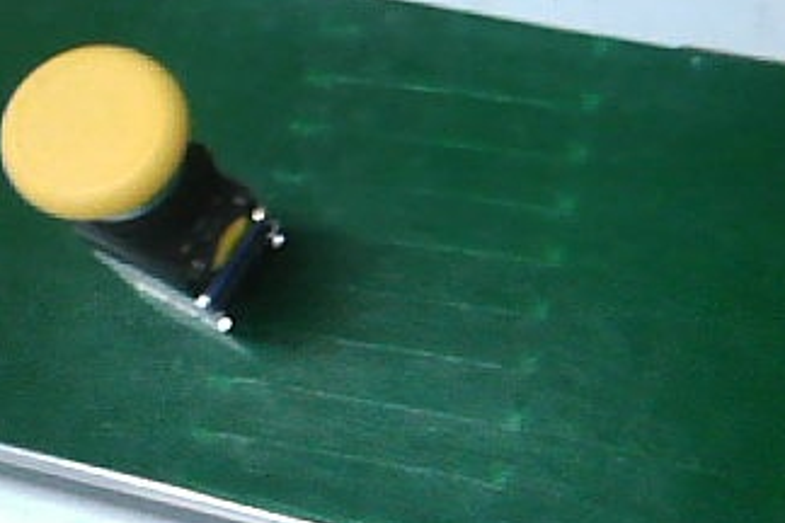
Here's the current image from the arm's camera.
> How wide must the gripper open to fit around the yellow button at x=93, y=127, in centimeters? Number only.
3.7
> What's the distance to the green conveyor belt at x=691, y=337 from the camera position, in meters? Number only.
0.291
